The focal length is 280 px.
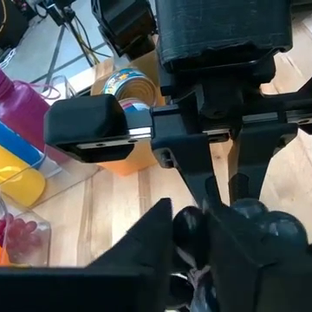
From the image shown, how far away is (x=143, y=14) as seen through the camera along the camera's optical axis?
427mm

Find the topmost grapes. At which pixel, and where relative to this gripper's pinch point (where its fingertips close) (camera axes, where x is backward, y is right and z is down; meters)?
(192,230), offset (0.008, 0.000, 0.007)

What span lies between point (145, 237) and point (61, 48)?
146.68 inches

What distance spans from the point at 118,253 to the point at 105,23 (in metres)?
0.42

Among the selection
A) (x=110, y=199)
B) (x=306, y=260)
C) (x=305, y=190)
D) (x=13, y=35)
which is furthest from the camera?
(x=13, y=35)

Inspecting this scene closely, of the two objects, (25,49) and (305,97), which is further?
(25,49)

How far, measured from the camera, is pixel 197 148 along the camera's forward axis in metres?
0.14

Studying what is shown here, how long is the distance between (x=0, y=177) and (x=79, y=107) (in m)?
0.34

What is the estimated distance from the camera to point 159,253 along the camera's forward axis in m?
0.06

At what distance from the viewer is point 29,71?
3454mm

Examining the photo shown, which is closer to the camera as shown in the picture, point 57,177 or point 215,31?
point 215,31

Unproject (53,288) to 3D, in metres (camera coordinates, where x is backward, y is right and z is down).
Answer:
(-0.035, -0.013, 0.017)

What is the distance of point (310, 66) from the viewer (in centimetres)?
38.6

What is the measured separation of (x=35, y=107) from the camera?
0.46 metres

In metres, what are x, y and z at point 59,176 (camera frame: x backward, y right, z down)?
(-0.502, -0.171, 0.036)

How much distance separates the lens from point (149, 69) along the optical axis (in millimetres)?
486

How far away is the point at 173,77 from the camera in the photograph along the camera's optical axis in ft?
0.47
